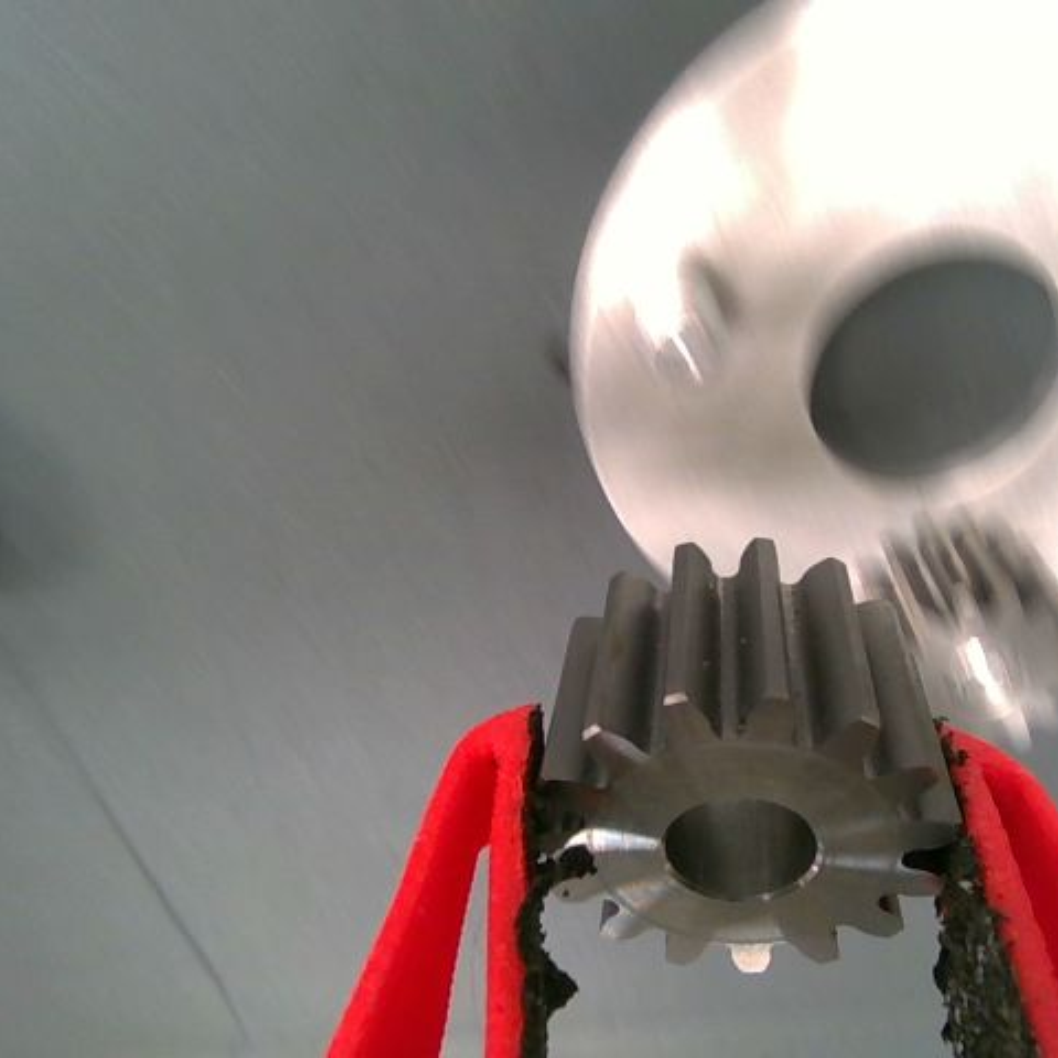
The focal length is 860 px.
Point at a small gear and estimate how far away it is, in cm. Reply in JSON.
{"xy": [743, 776], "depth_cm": 7.8}
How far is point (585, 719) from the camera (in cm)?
8.0
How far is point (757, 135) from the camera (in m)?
0.146
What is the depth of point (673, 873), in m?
0.086
